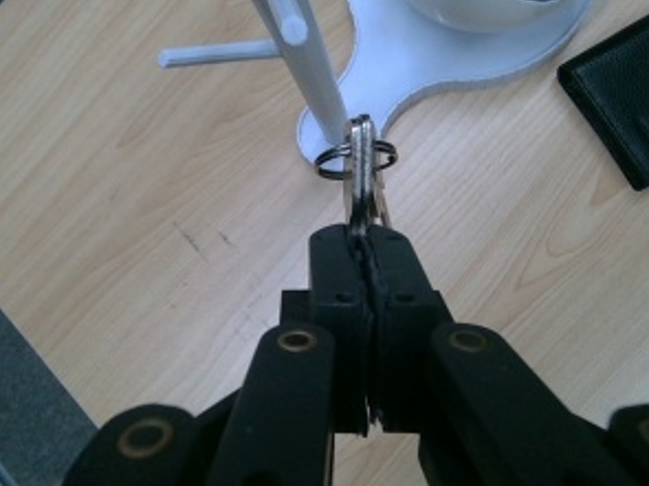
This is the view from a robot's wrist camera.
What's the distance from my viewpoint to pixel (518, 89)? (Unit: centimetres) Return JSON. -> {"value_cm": 32.5}
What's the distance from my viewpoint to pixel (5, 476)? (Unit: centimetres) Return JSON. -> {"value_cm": 101.6}
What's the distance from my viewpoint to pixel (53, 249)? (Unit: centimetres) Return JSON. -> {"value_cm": 36.7}
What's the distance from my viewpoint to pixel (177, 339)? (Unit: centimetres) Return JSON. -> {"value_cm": 34.4}
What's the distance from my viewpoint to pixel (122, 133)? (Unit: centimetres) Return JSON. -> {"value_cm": 36.8}
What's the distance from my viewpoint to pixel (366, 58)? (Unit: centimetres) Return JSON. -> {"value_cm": 33.0}
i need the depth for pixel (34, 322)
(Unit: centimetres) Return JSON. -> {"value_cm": 36.4}
